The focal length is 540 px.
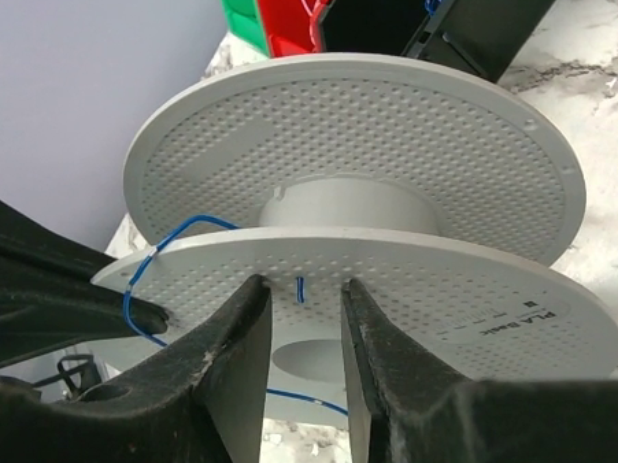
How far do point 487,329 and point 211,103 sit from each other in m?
0.104

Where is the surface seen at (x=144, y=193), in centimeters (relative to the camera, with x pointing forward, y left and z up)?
(20.1, 6.1, 1.4)

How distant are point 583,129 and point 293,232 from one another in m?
0.235

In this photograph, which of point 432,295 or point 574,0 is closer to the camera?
point 432,295

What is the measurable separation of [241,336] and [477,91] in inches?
3.64

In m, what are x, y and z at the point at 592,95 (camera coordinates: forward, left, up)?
(0.297, -0.161, 0.078)

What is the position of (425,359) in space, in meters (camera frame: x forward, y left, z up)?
(0.089, -0.019, -0.021)

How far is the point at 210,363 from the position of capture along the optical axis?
0.090m

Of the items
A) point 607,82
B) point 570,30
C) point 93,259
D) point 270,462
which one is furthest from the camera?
point 270,462

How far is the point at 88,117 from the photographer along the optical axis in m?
0.709

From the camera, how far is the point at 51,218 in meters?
0.745

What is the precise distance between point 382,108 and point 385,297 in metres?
0.053

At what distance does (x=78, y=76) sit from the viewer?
0.682 m

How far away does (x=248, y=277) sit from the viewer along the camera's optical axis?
0.149m

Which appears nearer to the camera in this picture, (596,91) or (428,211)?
(428,211)

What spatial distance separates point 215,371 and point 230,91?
0.093m

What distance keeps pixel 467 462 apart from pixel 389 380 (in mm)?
47

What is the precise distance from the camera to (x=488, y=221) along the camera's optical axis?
0.185 m

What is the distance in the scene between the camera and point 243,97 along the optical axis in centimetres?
15.6

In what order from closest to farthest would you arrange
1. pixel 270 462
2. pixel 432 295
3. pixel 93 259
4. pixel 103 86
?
pixel 432 295 → pixel 93 259 → pixel 270 462 → pixel 103 86

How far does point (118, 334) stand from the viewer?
0.175m

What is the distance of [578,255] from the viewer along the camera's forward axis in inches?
10.82
